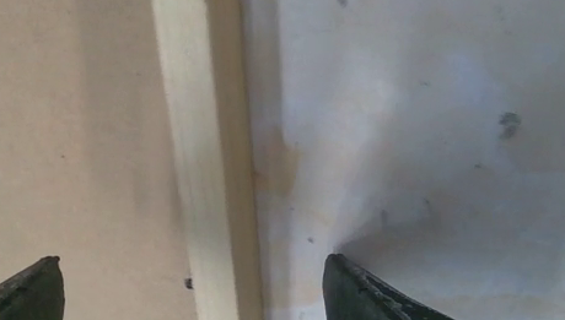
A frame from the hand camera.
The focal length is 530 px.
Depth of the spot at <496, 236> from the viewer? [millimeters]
128 millimeters
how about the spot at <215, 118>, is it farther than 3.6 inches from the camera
yep
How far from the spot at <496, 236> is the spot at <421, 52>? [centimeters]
4.6 centimeters
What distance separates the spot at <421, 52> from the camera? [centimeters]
11.9 centimeters
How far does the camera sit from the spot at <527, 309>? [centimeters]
13.2 centimeters
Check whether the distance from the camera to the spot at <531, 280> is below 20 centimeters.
yep
